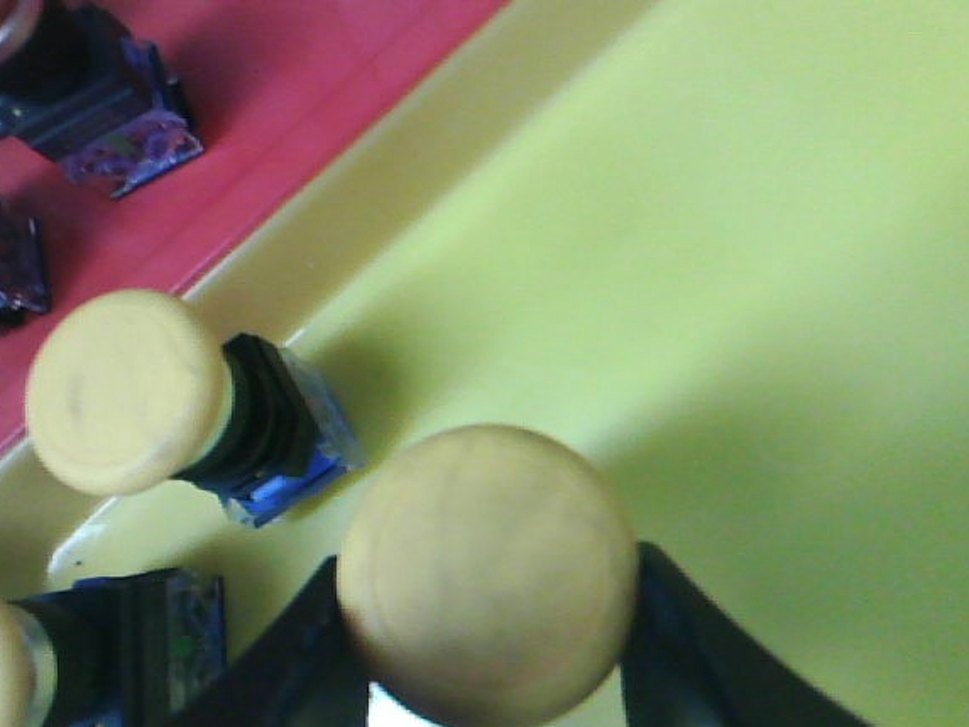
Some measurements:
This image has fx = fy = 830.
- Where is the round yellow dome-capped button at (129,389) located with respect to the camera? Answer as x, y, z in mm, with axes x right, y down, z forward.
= (-63, 1, 149)
